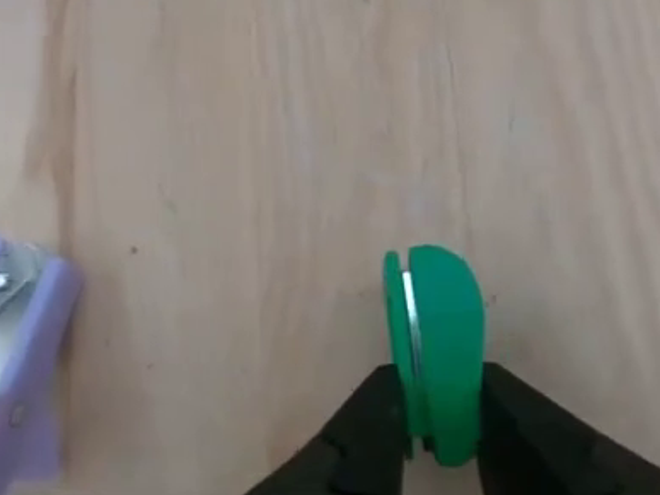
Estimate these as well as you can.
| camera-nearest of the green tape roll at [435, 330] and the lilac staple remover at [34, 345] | green tape roll |
